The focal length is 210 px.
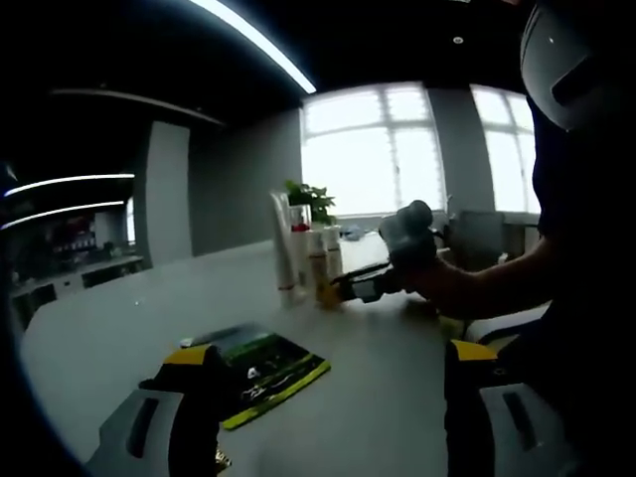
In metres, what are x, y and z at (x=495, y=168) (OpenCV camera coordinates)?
(1.981, -0.973, 1.763)

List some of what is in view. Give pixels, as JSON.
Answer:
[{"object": "person", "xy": [580, 247]}]

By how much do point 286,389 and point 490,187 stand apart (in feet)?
8.82

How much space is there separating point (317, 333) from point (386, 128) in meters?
2.55

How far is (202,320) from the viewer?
28.0 centimetres

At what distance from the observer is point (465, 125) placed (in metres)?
1.79

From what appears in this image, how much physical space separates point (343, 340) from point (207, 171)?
3.43 m

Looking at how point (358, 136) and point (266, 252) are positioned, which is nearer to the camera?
point (266, 252)

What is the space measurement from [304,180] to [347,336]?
2400 millimetres

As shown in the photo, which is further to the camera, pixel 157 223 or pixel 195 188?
pixel 195 188

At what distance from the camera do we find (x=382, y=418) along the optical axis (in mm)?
110

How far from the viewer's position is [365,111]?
216.6 cm

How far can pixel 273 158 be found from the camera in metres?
2.46

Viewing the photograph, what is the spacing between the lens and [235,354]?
0.19 metres

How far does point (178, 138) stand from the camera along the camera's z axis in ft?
6.86

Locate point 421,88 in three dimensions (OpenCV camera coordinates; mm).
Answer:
(1197, -2066, 1897)

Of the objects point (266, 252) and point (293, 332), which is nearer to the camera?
point (293, 332)

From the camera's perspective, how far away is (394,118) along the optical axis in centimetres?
208.9
